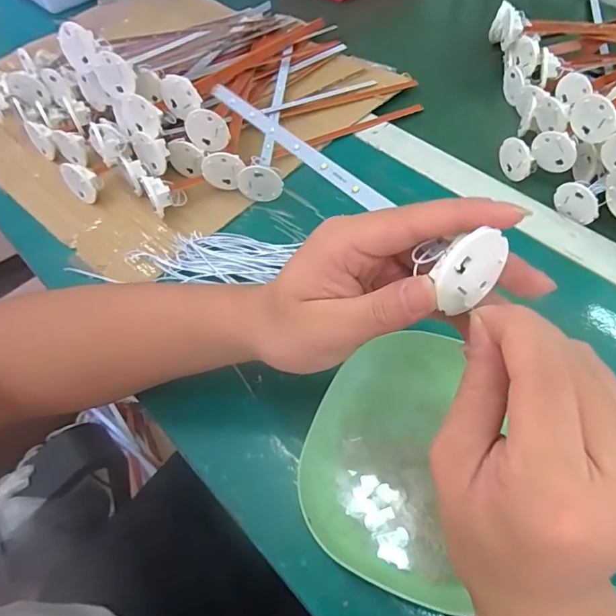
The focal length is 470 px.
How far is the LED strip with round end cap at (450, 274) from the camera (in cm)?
27.5
